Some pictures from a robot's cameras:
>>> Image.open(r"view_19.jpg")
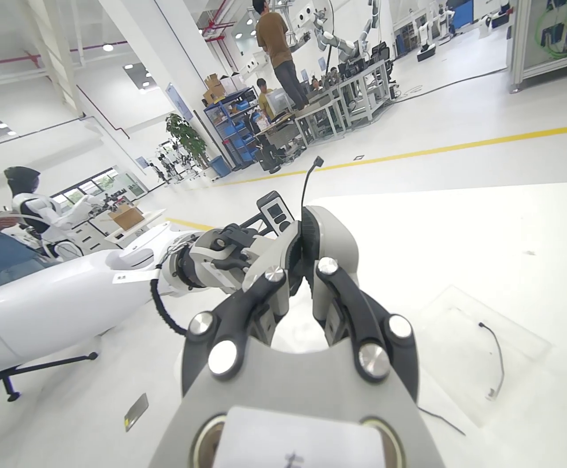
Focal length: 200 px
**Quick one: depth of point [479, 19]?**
171.2 inches

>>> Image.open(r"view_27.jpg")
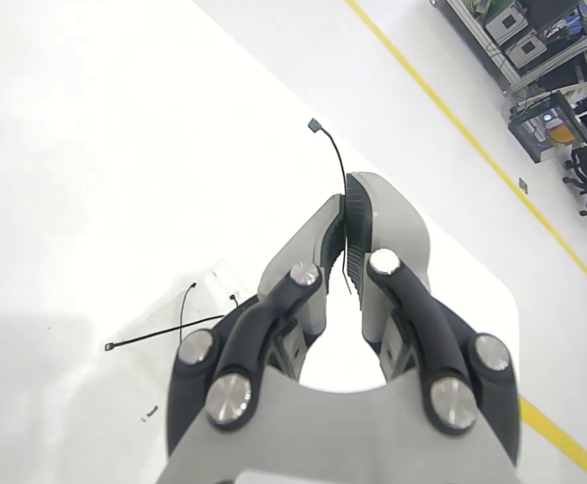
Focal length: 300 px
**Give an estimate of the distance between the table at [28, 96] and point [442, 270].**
22.0 inches

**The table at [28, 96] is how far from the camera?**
11.3 inches

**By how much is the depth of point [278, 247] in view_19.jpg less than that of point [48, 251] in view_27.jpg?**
6.9 inches

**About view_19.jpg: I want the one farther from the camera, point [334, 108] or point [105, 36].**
point [105, 36]

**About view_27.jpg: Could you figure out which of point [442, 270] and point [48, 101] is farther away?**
point [442, 270]

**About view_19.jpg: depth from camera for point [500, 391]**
7.8 inches

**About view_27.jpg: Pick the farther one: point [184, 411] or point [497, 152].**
point [497, 152]

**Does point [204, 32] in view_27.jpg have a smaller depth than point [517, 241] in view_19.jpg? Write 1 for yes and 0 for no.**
0

